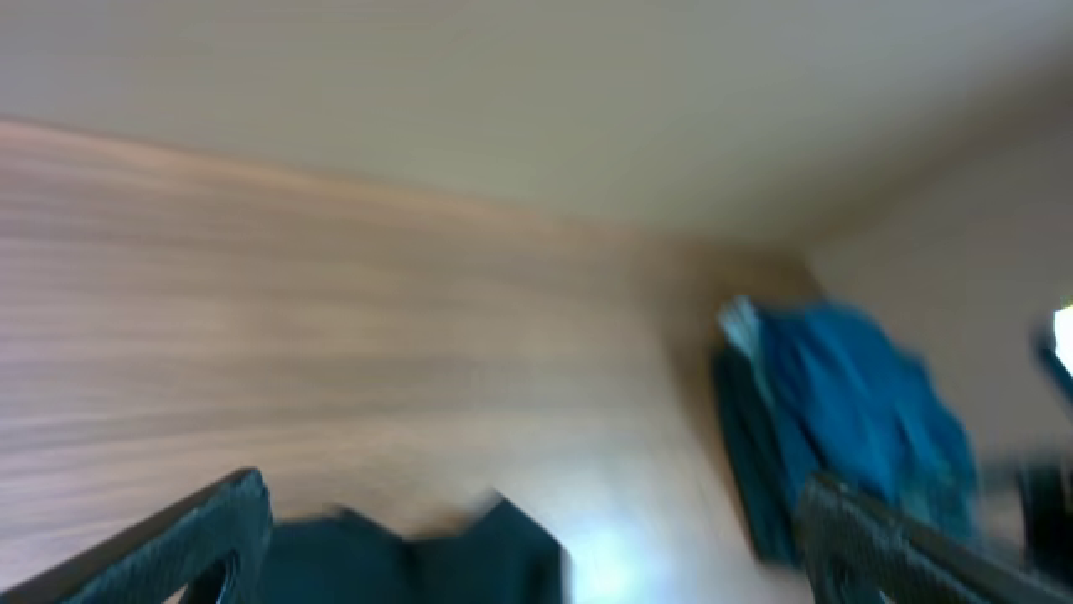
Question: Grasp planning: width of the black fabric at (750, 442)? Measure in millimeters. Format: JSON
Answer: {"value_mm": 48}

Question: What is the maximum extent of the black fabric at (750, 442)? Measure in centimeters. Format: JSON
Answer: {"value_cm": 23}

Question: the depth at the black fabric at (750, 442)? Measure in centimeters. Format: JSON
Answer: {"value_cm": 56}

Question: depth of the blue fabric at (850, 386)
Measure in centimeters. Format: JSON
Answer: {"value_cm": 53}

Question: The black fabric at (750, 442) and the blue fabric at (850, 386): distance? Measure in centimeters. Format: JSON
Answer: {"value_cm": 11}

